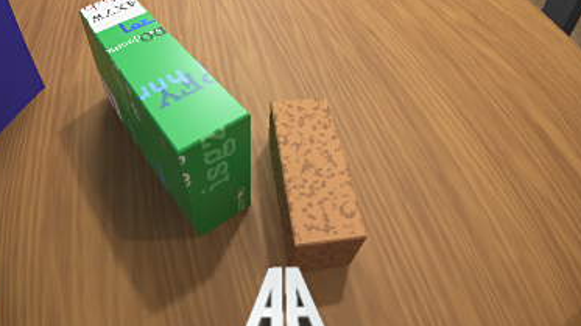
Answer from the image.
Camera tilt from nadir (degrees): 36 deg
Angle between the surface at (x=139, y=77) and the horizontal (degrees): 0 deg
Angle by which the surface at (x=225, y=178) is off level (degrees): 90 deg
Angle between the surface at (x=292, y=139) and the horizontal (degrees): 0 deg
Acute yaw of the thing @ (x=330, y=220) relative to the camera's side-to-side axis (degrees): 81 deg
